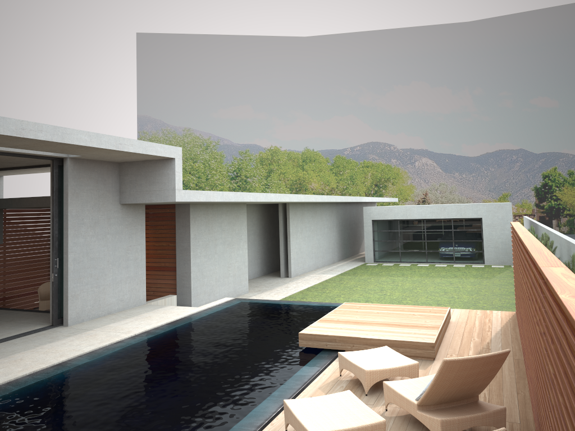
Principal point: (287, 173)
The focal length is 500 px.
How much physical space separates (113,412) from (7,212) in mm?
10906

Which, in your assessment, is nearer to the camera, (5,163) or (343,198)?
(5,163)

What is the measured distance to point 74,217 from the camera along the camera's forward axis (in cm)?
981

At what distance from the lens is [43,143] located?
308 inches

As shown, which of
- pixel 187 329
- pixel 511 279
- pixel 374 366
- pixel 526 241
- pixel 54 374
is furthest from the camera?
pixel 511 279

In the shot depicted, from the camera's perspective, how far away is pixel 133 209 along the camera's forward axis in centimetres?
1140

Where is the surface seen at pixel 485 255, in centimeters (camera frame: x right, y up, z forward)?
(900, -369, 2257)

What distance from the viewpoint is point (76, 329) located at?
9300 mm

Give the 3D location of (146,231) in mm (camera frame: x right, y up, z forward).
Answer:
(-4063, -1665, 14334)

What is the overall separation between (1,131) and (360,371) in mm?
5668

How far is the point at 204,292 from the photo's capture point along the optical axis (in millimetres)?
13952

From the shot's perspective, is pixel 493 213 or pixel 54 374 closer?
pixel 54 374

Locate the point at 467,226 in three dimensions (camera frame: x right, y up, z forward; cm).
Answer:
(836, -244, 2306)

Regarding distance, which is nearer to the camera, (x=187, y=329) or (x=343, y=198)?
(x=187, y=329)

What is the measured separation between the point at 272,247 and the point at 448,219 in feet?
27.8

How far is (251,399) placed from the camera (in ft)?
18.5

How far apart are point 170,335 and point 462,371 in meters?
5.65

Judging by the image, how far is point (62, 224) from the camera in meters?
9.81

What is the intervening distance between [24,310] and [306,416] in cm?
904

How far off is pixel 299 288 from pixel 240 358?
9.91 m

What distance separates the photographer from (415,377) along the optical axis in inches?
228

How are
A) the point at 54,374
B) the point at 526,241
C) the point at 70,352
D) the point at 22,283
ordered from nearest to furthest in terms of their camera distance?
the point at 526,241
the point at 54,374
the point at 70,352
the point at 22,283

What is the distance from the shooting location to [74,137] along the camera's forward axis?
8.00 metres
